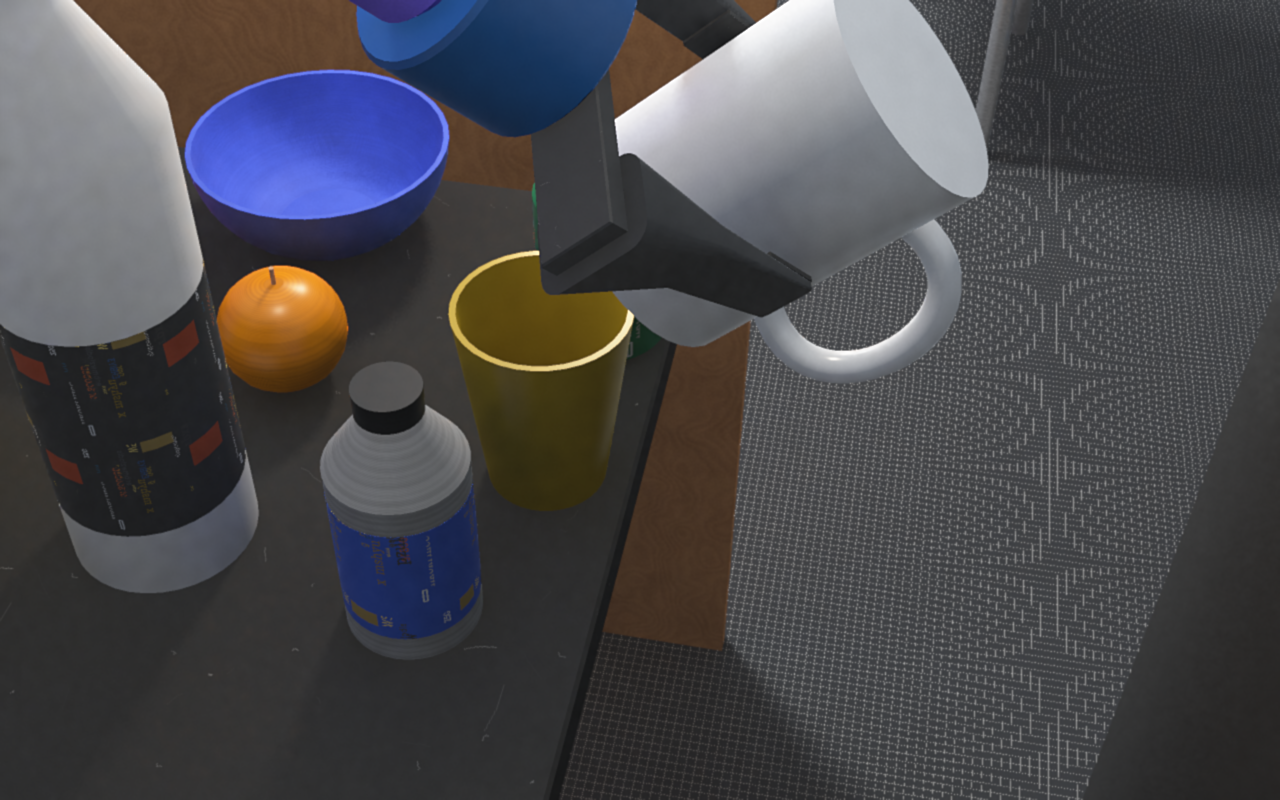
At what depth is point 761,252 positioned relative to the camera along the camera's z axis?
40.5 cm

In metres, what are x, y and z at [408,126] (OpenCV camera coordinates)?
(-0.141, -0.166, 0.958)

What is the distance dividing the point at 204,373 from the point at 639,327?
9.79 inches

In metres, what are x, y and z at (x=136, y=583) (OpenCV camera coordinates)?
(-0.235, 0.086, 0.736)

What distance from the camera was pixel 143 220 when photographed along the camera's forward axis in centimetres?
61.3

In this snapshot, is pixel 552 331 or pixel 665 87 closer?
pixel 665 87

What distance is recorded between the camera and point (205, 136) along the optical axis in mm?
922

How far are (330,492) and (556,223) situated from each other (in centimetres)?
32.0

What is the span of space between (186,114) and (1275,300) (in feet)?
2.87

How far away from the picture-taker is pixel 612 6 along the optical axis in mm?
365

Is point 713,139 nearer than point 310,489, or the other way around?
point 713,139

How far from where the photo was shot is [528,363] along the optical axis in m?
0.80

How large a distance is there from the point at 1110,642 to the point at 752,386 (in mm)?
542

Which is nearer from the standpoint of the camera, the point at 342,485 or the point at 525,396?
the point at 342,485

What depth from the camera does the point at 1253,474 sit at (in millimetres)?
926

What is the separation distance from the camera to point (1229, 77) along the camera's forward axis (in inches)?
99.64

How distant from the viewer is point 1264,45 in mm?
2604
